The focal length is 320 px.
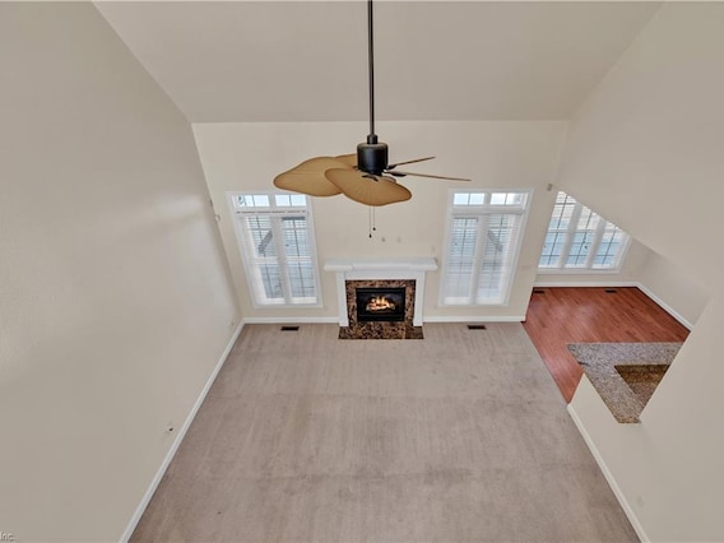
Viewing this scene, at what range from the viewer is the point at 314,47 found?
3089 mm

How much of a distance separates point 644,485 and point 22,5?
6.02 meters

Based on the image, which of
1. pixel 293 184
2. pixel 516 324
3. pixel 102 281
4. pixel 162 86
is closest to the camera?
pixel 293 184

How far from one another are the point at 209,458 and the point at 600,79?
585 centimetres

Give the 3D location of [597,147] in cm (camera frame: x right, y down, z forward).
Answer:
(260, -137, 340)

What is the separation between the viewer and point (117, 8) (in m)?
2.77

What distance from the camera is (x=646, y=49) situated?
8.73 ft

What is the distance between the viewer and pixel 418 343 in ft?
16.9

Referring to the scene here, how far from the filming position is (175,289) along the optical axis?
3.75 meters

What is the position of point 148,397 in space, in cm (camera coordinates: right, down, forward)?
(-209, 124, 327)

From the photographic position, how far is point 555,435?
3.62 m

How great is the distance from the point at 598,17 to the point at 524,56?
0.60 meters

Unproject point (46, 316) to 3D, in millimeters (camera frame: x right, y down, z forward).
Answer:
(-2165, 313, 2328)

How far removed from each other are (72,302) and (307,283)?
125 inches

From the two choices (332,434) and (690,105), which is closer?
(690,105)

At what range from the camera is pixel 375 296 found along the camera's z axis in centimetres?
538

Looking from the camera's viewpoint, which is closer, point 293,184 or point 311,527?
point 293,184

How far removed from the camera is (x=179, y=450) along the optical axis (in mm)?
3707

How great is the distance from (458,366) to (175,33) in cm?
499

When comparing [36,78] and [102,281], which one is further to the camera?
[102,281]

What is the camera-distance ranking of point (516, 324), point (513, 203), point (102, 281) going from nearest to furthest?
1. point (102, 281)
2. point (513, 203)
3. point (516, 324)

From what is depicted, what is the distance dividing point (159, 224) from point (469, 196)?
3.91m

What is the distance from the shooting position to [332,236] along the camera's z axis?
16.2ft
